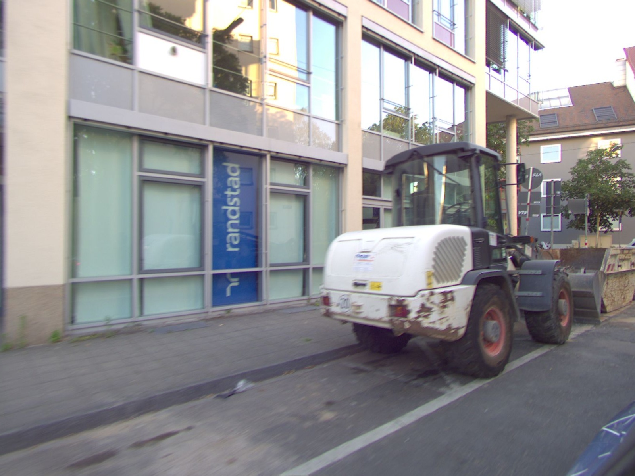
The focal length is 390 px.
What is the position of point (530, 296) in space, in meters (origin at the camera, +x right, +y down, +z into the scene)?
(2.97, 0.79, 5.67)

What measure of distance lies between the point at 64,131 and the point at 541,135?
38.2 m

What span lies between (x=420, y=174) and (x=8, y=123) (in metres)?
5.47

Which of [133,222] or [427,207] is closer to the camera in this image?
[427,207]

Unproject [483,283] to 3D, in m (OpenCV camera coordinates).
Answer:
(1.83, 0.48, 4.44)

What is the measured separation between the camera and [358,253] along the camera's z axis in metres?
4.57

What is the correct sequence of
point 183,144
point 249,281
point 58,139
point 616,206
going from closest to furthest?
point 58,139, point 183,144, point 249,281, point 616,206

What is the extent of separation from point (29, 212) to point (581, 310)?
889 centimetres

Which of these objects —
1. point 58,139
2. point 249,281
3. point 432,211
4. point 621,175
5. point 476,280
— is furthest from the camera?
point 621,175

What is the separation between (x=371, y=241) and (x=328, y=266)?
0.66m

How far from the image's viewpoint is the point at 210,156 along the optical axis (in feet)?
22.8

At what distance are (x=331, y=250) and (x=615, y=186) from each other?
3376 cm

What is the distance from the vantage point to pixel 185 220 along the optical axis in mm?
6932

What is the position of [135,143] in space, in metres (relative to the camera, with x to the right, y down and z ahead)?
(-2.90, -1.46, 6.14)

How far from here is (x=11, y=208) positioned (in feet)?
16.2

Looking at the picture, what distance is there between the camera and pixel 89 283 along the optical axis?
5.92m

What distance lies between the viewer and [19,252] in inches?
197

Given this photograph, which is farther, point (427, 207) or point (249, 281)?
point (249, 281)

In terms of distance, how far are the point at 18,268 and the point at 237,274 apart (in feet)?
11.8

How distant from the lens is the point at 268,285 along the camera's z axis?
7.77 meters

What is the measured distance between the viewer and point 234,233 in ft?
25.0

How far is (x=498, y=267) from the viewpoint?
14.8 feet
